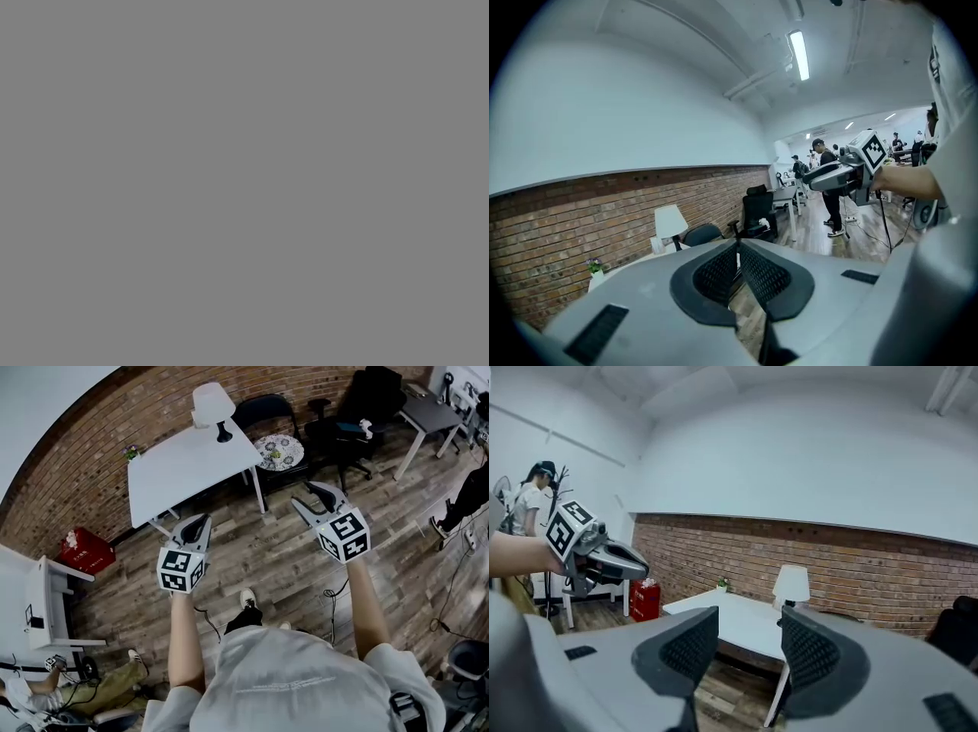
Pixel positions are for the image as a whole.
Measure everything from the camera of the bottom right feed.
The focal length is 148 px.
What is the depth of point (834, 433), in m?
0.993
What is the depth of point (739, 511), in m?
1.193
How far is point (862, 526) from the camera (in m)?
0.863
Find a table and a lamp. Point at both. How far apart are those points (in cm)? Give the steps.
Table: pixel (723, 619), depth ≈ 79.0 cm
Lamp: pixel (789, 584), depth ≈ 75.3 cm
Gap in the image plane ≈ 43.8 cm
Depth gap = 79.0 - 75.3 = 3.7 cm
Straight-line distance = sqrt(gap in the image plane^2 + depth gap^2) = sqrt(43.8^2 + 3.7^2) = 44.0 cm
